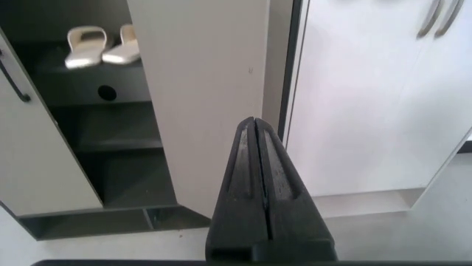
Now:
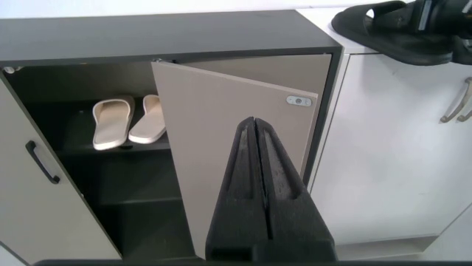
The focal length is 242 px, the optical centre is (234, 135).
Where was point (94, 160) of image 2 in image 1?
[75, 110]
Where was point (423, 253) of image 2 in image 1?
[411, 211]
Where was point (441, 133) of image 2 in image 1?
[420, 52]
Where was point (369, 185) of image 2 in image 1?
[350, 118]
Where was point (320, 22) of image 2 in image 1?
out of view
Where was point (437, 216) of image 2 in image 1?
[423, 162]
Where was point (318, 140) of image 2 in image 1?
[293, 55]
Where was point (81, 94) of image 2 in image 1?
[61, 36]
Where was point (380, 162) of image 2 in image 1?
[359, 87]
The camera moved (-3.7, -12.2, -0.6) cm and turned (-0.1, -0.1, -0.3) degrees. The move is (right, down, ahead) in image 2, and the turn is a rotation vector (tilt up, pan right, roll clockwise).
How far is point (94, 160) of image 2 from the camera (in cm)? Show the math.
In image 1: (75, 110)
Lens distortion: small
With the camera's turn undone = (75, 110) rotated by (0.1, 0.1, 0.3) degrees = (76, 109)
Shift in y = 109 - 160 = -51 px
Pixels from centre = 109 - 135 = -26 px
Depth = (focal length * move down - pixels from centre * move ahead) / shift = (242 * (-12.2) - (-26) * (-0.6)) / (-51) = (-2952.4 - 15.6) / (-51) = -2968 / (-51) = 58.2 cm
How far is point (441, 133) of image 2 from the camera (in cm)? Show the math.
In image 1: (420, 52)
Lens distortion: small
With the camera's turn undone = (420, 52) rotated by (0.1, 0.1, 0.3) degrees = (421, 52)
Shift in y = 52 - 133 = -81 px
Pixels from centre = 52 - 135 = -83 px
Depth = (focal length * move down - pixels from centre * move ahead) / shift = (242 * (-12.2) - (-83) * (-0.6)) / (-81) = (-2952.4 - 49.8) / (-81) = -3002.2 / (-81) = 37.1 cm
